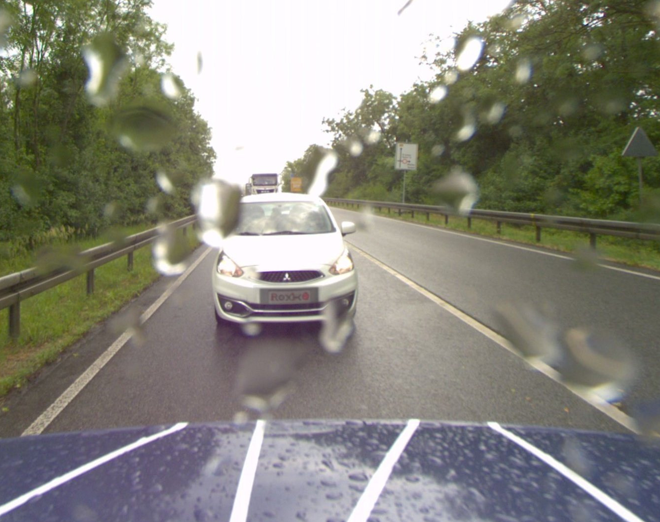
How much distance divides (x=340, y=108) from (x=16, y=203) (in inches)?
1635

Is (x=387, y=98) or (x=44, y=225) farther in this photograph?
(x=387, y=98)

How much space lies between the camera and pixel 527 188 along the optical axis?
17.7 meters

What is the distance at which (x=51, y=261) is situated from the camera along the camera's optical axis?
1019 cm

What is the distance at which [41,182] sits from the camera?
1121cm

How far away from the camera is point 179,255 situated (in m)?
10.7

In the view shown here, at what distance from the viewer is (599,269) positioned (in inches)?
374

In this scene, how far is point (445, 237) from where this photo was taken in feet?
49.4

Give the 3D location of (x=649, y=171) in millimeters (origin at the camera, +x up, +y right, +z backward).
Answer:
(2428, 8120, -12894)

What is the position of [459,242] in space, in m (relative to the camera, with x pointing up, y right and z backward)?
(0.63, 3.63, -13.94)

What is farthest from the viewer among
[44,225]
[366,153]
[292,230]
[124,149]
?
[366,153]

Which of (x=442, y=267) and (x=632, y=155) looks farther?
(x=632, y=155)

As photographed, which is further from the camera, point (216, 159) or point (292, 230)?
point (216, 159)

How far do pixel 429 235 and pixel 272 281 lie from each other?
455 inches

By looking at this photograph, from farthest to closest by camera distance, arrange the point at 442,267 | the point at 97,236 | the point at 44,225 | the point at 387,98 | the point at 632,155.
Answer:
the point at 387,98
the point at 97,236
the point at 632,155
the point at 44,225
the point at 442,267

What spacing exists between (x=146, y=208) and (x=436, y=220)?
1332 centimetres

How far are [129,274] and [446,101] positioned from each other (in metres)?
22.0

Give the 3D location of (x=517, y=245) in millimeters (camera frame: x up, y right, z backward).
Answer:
(512, 4827, -12970)

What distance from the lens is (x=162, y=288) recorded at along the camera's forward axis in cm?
782

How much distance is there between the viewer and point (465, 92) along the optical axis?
29026 millimetres

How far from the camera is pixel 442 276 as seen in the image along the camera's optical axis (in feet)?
28.8

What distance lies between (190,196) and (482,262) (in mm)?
23595

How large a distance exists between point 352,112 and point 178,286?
147 ft
